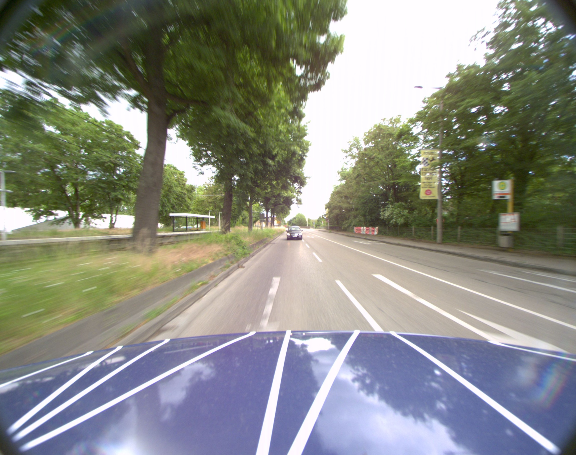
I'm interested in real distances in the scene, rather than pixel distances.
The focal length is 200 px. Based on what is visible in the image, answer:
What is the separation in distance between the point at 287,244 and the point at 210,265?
498 inches

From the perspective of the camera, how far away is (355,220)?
38660 millimetres

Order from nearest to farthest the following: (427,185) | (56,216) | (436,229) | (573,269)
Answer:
(573,269), (427,185), (436,229), (56,216)

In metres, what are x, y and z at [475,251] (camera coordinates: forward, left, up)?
(11.15, -10.29, -1.20)

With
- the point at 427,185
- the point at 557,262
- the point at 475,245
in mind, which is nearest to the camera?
the point at 557,262

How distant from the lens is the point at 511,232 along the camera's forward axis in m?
9.85

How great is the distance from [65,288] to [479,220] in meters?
18.1

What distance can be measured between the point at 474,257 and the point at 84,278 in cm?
1390

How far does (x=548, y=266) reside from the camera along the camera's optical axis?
7.41 meters

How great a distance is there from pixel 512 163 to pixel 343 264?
36.4 ft

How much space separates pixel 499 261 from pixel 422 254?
328cm

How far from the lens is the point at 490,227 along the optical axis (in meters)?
13.8

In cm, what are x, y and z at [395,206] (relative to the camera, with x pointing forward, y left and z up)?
(2377, -1245, 274)

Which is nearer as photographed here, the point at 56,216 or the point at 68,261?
the point at 68,261

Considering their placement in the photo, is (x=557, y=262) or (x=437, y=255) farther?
(x=437, y=255)

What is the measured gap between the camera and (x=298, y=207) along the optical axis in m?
41.8

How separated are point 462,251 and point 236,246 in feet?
40.6

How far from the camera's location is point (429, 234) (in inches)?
667

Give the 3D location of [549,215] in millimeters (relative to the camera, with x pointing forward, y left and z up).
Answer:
(9120, -11732, 649)

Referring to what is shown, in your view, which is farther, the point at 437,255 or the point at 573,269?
the point at 437,255

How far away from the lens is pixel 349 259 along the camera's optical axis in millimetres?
9539

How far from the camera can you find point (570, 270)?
6763mm

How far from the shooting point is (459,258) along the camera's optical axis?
10138 mm
